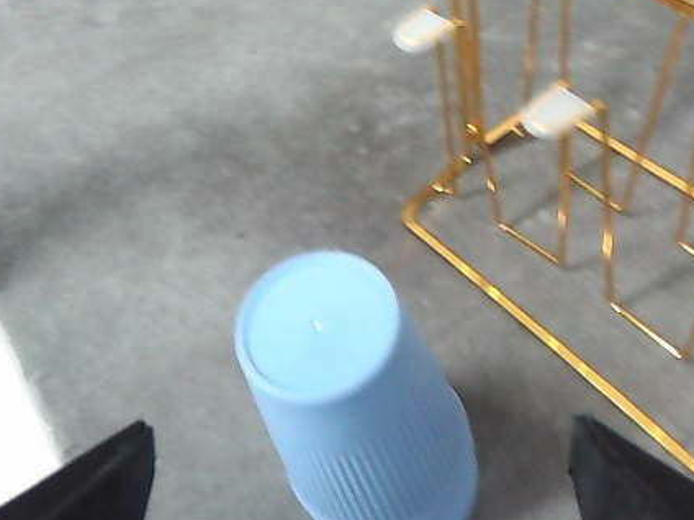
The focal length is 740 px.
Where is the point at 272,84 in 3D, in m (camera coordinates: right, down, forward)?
(-0.055, -0.131, 0.550)

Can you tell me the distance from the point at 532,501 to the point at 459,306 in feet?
0.368

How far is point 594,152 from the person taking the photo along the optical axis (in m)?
0.450

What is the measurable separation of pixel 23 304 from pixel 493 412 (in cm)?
30.3

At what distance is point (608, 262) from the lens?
1.280 ft

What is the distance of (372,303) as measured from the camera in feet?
0.809

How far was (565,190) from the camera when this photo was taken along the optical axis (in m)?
0.355

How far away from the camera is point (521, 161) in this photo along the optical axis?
1.506 ft

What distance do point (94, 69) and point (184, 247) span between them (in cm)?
22.0

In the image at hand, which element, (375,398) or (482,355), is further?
(482,355)

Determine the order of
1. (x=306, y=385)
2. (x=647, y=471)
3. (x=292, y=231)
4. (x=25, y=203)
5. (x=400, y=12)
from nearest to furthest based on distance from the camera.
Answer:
(x=647, y=471)
(x=306, y=385)
(x=292, y=231)
(x=25, y=203)
(x=400, y=12)

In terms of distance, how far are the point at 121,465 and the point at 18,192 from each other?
48.3cm

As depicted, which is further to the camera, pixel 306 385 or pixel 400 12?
pixel 400 12

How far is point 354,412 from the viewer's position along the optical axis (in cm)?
24.2

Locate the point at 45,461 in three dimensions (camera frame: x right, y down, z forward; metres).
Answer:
(-0.164, 0.110, 0.407)

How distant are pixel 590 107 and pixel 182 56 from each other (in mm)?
396

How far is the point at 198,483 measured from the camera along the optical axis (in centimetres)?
38.1

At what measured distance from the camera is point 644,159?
0.435 m

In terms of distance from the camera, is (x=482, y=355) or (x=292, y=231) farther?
(x=292, y=231)

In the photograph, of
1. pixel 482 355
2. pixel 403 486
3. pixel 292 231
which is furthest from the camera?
pixel 292 231

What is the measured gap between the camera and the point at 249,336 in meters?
0.252

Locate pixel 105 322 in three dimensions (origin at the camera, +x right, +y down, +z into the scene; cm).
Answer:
(-14.7, 3.9, 45.4)

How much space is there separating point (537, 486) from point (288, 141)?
284 millimetres
